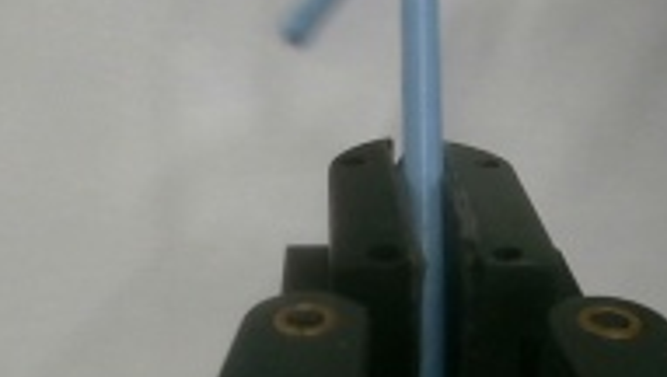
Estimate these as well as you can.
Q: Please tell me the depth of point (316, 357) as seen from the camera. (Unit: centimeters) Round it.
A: Estimated at 7cm.
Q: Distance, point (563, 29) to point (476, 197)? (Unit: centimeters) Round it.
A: Approximately 7cm.
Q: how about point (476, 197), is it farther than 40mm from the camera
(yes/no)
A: yes
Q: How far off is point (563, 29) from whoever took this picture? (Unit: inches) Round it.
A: Looks like 6in.
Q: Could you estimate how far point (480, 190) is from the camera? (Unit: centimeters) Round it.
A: Looks like 10cm.
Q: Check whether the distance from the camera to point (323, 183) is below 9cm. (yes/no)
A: no
